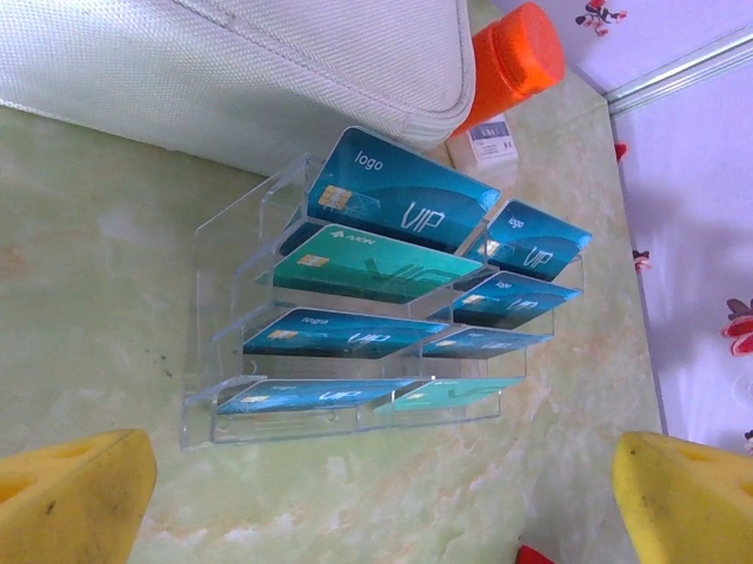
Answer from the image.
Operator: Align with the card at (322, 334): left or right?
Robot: Left.
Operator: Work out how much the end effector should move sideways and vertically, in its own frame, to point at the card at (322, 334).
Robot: Left: 2.6 centimetres, then down: 4.3 centimetres.
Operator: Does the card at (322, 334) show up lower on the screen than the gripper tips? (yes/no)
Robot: No.
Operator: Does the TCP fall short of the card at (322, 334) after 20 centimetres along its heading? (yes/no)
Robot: No.
